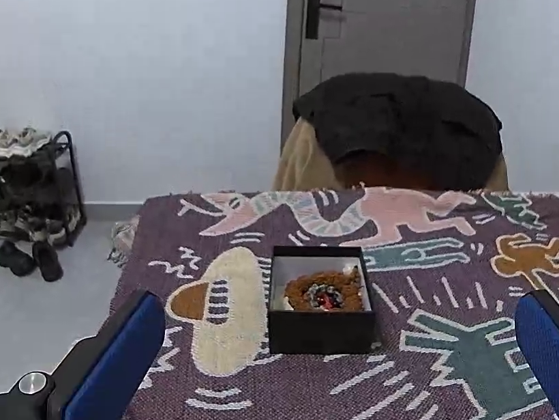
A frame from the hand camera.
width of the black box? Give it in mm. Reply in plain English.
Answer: Just about 109 millimetres.
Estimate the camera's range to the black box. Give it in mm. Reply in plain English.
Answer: It's 383 millimetres away.
